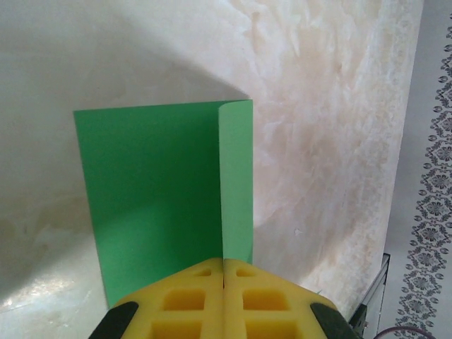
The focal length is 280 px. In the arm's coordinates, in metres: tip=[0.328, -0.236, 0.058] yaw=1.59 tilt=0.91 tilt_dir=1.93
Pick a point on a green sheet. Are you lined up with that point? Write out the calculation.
Green sheet: pixel (168, 167)
Where the gripper would land if lowered vertically: (149, 239)
Error right in the image ≈ 0.011 m
Error up in the image ≈ 0.030 m
Image right, in the arm's axes = (cos(yaw), sin(yaw)) = (cos(1.59), sin(1.59)) = (-0.019, 1.000)
Image up, in the arm's axes = (-sin(yaw), cos(yaw)) = (-1.000, -0.019)
Move = error right · image right + error up · image up = 0.011 · (-0.019, 1.000) + 0.030 · (-1.000, -0.019) = (-0.030, 0.010) m
New position = tip + move = (0.328, -0.236) + (-0.030, 0.010) = (0.298, -0.226) m
Length of the move = √((-0.030)² + 0.010²) = 0.032 m
Lined up (within 0.02 m)? 0.032 ≥ 0.02, so no
